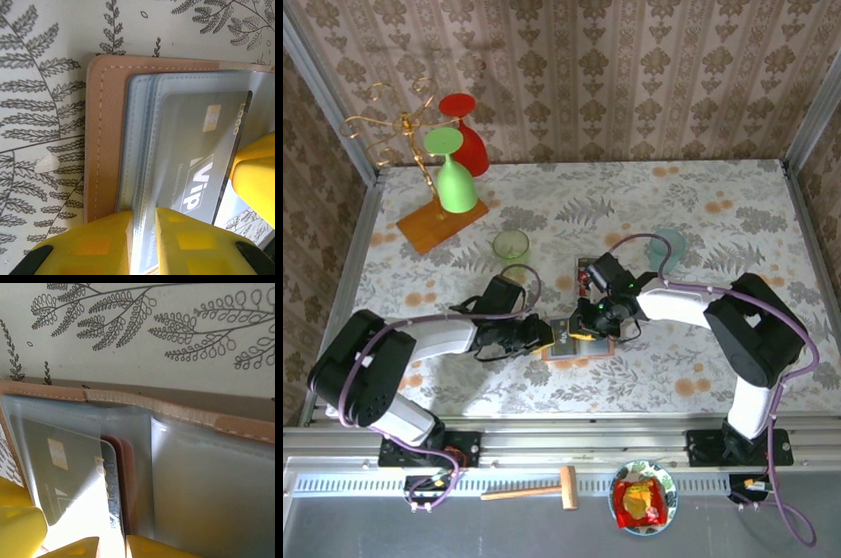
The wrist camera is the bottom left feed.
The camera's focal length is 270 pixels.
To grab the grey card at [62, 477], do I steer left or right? left
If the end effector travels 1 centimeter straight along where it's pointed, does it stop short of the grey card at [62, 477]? Yes.
